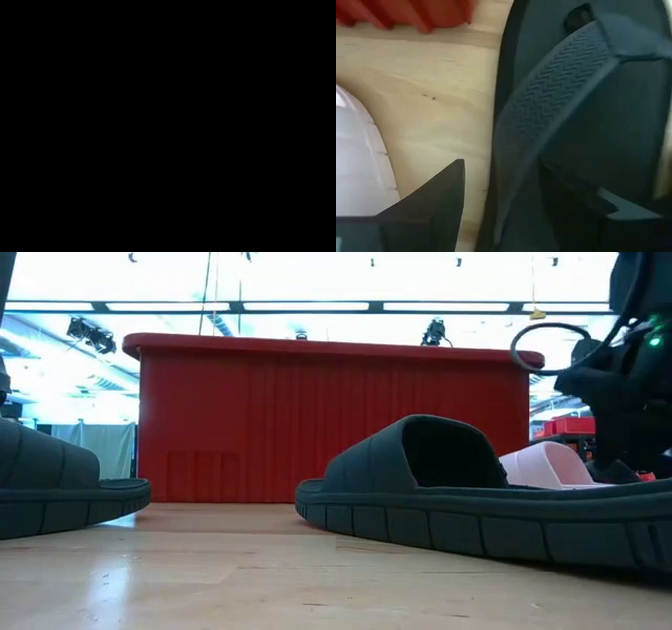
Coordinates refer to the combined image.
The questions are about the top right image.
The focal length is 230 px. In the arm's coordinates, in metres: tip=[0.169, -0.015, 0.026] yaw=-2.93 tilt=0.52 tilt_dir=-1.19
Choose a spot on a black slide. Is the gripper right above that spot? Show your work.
Black slide: pixel (590, 105)
Going straight down, the gripper lands at: (505, 166)
Gap right in the picture ≈ 0.056 m
Gap up in the picture ≈ 0.038 m
Picture right, in the arm's axes = (cos(yaw), sin(yaw)) = (cos(-2.93), sin(-2.93)) = (-0.978, -0.210)
Picture up, in the arm's axes = (-sin(yaw), cos(yaw)) = (0.210, -0.978)
Move = gap right * picture right + gap up * picture up = 0.056 * (-0.978, -0.210) + 0.038 * (0.210, -0.978) = (-0.047, -0.049) m
Goal = tip + move = (0.169, -0.015) + (-0.047, -0.049) = (0.122, -0.064) m
Length of the move = sqrt((-0.047)^2 + (-0.049)^2) = 0.068 m
Lined up (within 0.02 m)? 0.068 >= 0.02, so no
